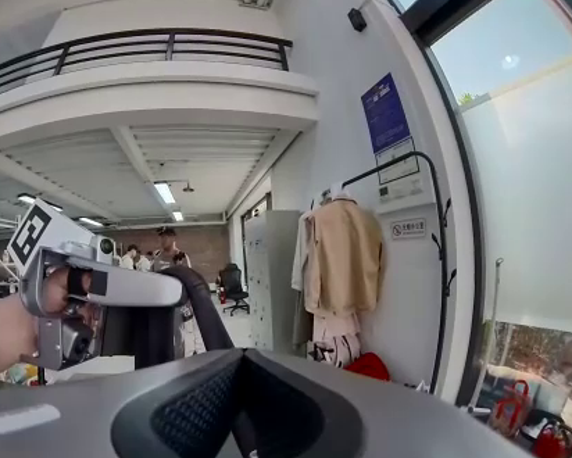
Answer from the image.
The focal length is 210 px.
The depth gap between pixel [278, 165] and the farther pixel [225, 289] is 1.6 metres.
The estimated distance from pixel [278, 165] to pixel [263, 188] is 0.9 metres.
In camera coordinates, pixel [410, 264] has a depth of 1.2 metres.
